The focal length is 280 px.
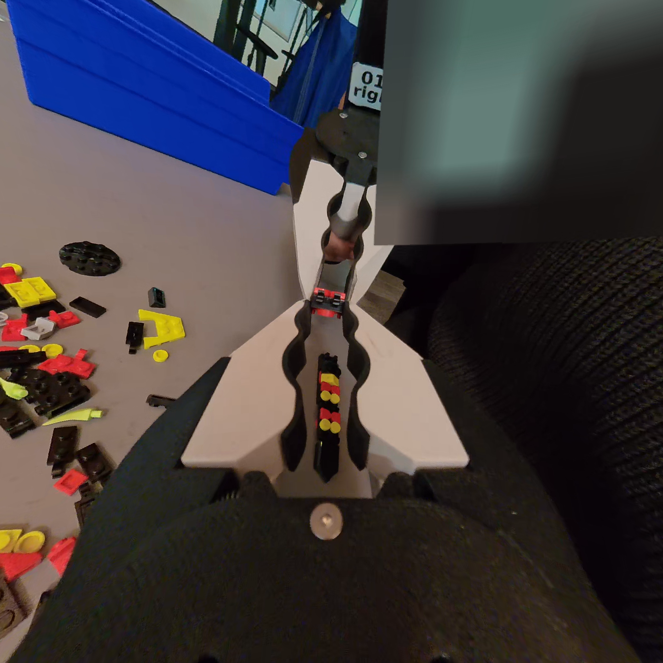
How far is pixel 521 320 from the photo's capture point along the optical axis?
0.176 meters

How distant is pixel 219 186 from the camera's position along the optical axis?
36.3cm

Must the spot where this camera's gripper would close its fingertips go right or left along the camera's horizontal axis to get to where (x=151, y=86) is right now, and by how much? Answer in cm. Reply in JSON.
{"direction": "left", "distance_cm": 18.6}

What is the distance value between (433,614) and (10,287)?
23.1cm

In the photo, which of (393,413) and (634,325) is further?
(634,325)

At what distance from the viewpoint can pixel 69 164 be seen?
0.245m

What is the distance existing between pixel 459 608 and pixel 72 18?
43.5cm

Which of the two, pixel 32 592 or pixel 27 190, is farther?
pixel 27 190

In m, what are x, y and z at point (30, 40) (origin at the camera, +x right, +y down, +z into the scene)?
(-0.260, -0.251, 0.240)

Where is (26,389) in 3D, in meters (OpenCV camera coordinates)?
(-0.139, 0.026, 0.127)

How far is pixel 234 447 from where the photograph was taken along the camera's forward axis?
0.067 m

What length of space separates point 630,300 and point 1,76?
0.542 metres

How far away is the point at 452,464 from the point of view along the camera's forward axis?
6.4 cm

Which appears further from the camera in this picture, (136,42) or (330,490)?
(136,42)

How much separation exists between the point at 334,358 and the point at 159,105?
1.096 ft

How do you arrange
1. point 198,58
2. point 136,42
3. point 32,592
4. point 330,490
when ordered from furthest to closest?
point 198,58 > point 136,42 > point 330,490 > point 32,592

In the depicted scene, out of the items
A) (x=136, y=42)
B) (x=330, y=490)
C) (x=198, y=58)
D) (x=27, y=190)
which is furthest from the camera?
(x=198, y=58)

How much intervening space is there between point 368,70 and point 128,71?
257 millimetres

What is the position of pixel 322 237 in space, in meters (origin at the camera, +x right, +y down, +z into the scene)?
(-0.005, -0.055, 0.164)

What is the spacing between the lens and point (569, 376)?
14.6 centimetres

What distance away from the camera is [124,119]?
304 millimetres

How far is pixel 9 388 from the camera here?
0.124 metres

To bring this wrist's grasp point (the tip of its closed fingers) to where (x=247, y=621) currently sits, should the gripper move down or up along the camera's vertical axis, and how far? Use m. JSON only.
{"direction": "down", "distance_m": 0.056}

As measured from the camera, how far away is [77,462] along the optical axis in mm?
125

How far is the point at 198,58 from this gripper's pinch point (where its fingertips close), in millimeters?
519

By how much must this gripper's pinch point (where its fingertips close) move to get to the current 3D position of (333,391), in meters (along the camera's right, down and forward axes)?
(0.002, 0.062, 0.068)
